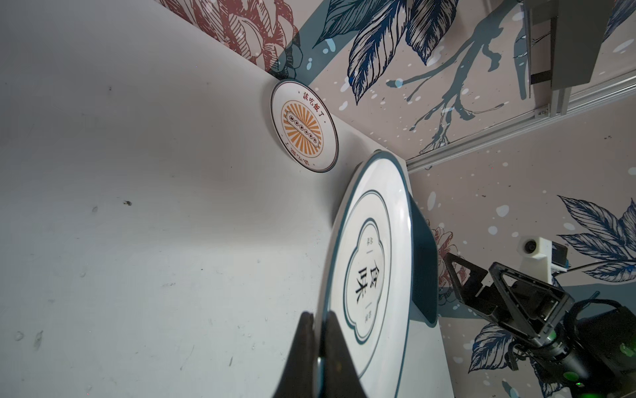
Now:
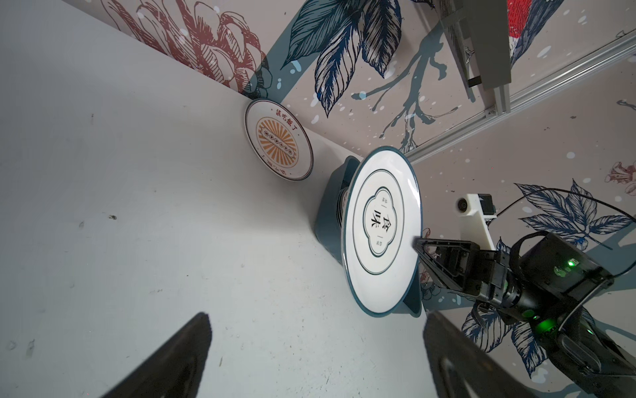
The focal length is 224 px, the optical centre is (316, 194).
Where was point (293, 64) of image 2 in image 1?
[327, 42]
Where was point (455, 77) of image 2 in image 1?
[508, 69]
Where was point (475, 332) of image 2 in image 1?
[490, 346]
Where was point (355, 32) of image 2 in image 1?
[402, 9]
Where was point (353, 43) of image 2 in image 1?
[397, 22]
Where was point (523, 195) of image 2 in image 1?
[566, 210]
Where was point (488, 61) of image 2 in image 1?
[569, 57]
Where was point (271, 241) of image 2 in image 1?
[289, 236]
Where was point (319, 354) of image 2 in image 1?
hidden
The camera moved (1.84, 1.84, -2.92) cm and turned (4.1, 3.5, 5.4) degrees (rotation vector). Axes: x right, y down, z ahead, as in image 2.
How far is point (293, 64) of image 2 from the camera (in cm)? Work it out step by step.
Match in image 1: (327, 42)
Lens distortion: small, but non-square pixels can throw off triangulation
Estimated depth ~ 44.7 cm
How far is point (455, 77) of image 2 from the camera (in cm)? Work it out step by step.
Match in image 1: (508, 69)
Lens distortion: small, but non-square pixels can throw off triangulation
Estimated depth ~ 57.4 cm
